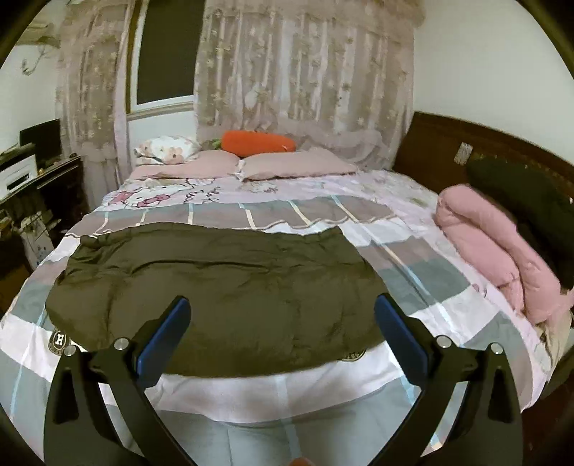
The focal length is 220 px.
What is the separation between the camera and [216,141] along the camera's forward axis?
4.325ft

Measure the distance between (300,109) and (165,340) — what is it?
1.59 metres

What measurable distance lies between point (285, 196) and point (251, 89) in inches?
34.79

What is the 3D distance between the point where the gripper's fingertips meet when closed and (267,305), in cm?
16.7

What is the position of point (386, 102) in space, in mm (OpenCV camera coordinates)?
(808, -1029, 1370)

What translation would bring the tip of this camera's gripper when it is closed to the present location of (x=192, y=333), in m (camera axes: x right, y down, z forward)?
(-0.117, 0.090, 0.112)

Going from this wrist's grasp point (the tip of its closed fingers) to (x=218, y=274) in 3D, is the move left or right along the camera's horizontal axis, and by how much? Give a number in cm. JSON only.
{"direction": "left", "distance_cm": 9.2}

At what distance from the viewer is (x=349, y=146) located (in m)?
1.52

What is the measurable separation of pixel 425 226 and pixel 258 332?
2.690ft

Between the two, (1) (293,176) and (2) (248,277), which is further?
(1) (293,176)

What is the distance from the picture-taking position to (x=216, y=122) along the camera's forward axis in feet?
4.34

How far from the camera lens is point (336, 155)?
1.54 meters

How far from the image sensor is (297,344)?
26.6 cm

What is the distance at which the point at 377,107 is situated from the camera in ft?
4.54

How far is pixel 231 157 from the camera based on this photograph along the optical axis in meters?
1.27

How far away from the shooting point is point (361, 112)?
4.612 feet

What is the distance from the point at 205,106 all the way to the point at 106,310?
4.661 feet

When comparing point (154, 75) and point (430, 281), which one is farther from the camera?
point (154, 75)

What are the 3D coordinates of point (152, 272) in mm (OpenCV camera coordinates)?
(-190, 56, 276)

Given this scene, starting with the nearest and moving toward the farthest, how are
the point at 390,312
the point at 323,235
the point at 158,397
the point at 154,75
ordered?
the point at 390,312 < the point at 158,397 < the point at 323,235 < the point at 154,75

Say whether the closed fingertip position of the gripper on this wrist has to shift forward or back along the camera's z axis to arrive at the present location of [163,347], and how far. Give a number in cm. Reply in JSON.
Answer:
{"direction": "back", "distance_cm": 5.5}

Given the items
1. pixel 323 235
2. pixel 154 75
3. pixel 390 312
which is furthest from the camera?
pixel 154 75

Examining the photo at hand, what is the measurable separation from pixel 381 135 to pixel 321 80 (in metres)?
0.63

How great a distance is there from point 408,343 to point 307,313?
226 mm

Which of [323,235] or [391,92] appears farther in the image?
[391,92]

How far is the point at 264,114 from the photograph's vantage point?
4.453 ft

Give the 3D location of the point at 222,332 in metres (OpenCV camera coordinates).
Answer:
(-0.076, 0.123, 0.250)
